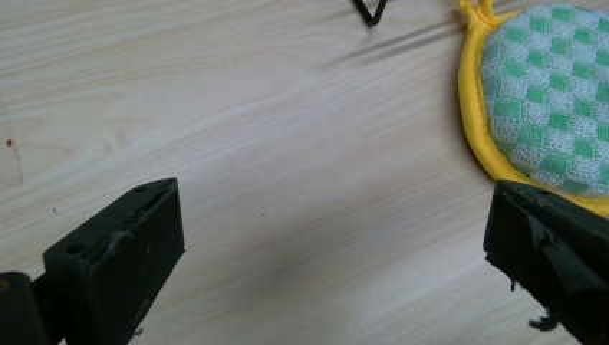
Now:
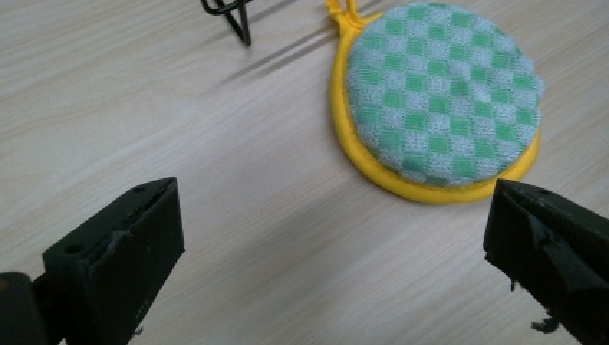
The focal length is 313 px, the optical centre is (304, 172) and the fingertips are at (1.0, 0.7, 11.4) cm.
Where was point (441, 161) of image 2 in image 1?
[588, 165]
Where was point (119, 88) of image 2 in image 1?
[240, 48]
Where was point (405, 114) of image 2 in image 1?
[549, 111]
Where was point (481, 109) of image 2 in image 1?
out of view
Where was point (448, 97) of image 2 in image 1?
[594, 101]
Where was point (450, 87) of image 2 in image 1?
[596, 91]
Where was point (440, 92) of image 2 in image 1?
[585, 95]
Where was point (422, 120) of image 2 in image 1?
[567, 120]
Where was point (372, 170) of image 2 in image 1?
[498, 167]
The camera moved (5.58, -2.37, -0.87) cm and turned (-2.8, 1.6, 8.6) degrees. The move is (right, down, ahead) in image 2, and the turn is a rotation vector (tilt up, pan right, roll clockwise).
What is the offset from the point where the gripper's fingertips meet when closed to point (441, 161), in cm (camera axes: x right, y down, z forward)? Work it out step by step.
Same point in image 1: (588, 165)
Lens distortion: small
With the camera's turn undone = (588, 165) rotated by (2.8, -1.6, -8.6) degrees = (569, 109)
Parallax in x = 569 − 441 = 128 px
Pixels from centre = 569 − 304 = 265 px
Depth = (focal length × move right − pixels from centre × move ahead) / parallax = (313 × 5.58 − 265 × (-0.87)) / 128 = (1746.54 − (-230.55)) / 128 = 1977.09 / 128 = 15.4 cm
Right of the camera = (x − centre x) × depth / focal length = (441 − 304) × 15.4 / 313 = 6.7 cm
Down from the camera = (y − centre y) × depth / focal length = (161 − 172) × 15.4 / 313 = -0.5 cm
Offset = (right, down, depth) − fingertips = (6.7, -0.5, 15.4) − (1.0, 0.7, 11.4) = (5.7, -1.2, 4.0) cm
Would closing now pinch that exact spot? no
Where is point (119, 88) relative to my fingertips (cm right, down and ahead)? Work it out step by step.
Same point in image 1: (240, 48)
Lens distortion: small
With the camera's turn undone = (240, 48) rotated by (2.8, -1.6, -8.6) degrees = (210, 41)
Parallax in x = 210 − 119 = 91 px
Pixels from centre = 210 − 304 = -94 px
Depth = (focal length × move right − pixels from centre × move ahead) / parallax = (313 × 5.58 − (-94) × (-0.87)) / 91 = (1746.54 − 81.78) / 91 = 1664.76 / 91 = 18.3 cm
Right of the camera = (x − centre x) × depth / focal length = (119 − 304) × 18.3 / 313 = -10.8 cm
Down from the camera = (y − centre y) × depth / focal length = (88 − 172) × 18.3 / 313 = -4.9 cm
Offset = (right, down, depth) − fingertips = (-10.8, -4.9, 18.3) − (1.0, 0.7, 11.4) = (-11.8, -5.6, 6.9) cm
Would closing now pinch that exact spot? no
